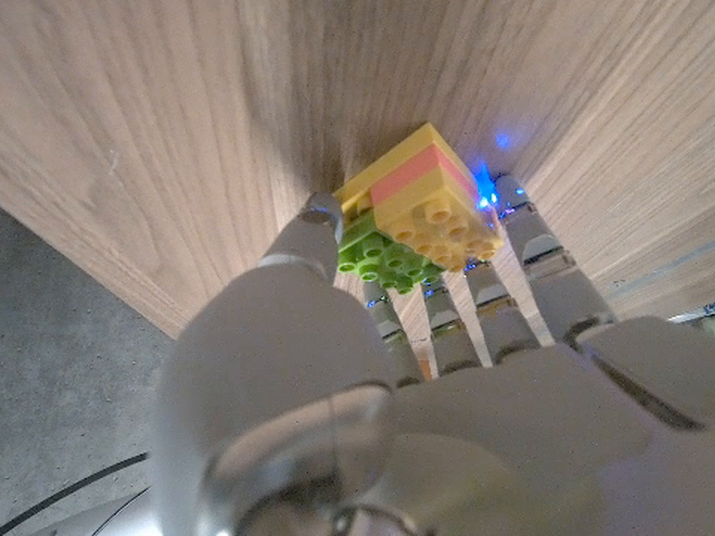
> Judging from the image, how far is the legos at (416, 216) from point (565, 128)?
0.077 m
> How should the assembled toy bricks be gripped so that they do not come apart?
Gently but securely, from opposite sides
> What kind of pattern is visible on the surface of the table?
Wood grain
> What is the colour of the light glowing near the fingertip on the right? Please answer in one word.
Blue
